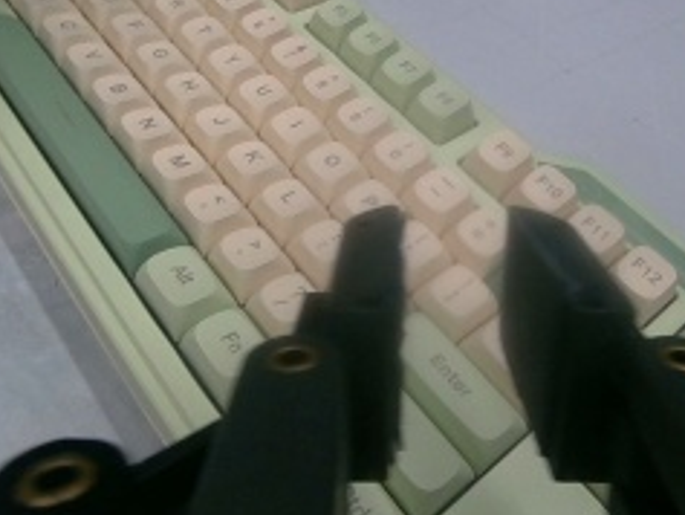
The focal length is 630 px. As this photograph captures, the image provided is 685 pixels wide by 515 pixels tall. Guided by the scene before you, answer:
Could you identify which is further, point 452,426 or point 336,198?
point 336,198

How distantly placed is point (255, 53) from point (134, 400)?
12.3 cm

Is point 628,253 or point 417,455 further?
point 628,253

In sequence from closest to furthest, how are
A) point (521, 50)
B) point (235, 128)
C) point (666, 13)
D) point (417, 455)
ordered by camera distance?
point (417, 455)
point (235, 128)
point (521, 50)
point (666, 13)

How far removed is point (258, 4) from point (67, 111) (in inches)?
3.18

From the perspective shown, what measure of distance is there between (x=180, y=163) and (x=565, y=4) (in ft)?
0.822

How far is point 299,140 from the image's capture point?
0.642ft

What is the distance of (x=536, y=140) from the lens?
0.850 ft

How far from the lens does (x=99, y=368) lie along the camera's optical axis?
0.177 m

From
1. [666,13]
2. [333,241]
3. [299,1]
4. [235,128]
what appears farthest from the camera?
[666,13]

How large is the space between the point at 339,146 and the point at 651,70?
201 mm

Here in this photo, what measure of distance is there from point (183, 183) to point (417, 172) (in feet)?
0.224

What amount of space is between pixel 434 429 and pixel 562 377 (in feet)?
0.244

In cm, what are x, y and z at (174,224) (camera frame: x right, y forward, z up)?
(-4.6, 17.9, 0.9)

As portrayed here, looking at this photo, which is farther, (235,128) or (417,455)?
(235,128)

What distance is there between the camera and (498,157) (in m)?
0.192

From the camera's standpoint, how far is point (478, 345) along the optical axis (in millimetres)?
159

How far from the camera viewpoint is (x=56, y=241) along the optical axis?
0.179 metres

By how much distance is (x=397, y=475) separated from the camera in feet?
0.453

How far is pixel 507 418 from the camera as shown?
0.147m

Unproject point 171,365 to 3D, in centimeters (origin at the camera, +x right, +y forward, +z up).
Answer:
(-4.1, 15.7, -2.6)

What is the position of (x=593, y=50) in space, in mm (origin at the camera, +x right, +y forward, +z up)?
(129, 308, 106)

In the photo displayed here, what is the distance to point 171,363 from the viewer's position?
0.516 ft
